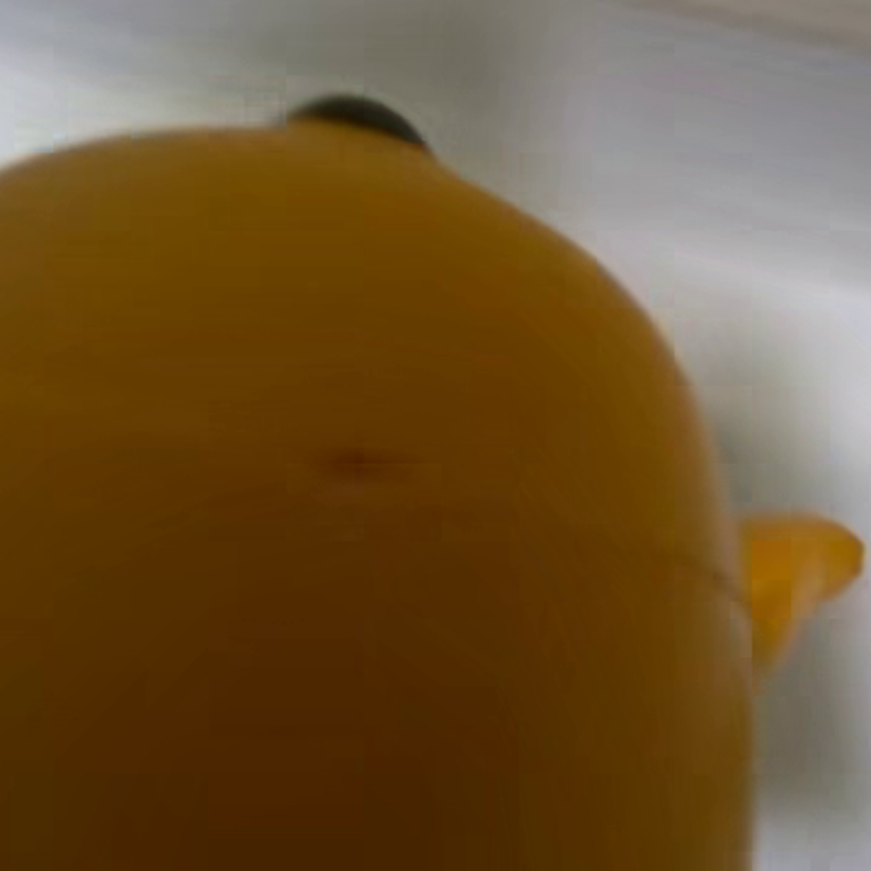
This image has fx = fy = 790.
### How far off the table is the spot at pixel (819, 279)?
Its height is 0.000 m.

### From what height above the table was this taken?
The camera is at 0.151 m.

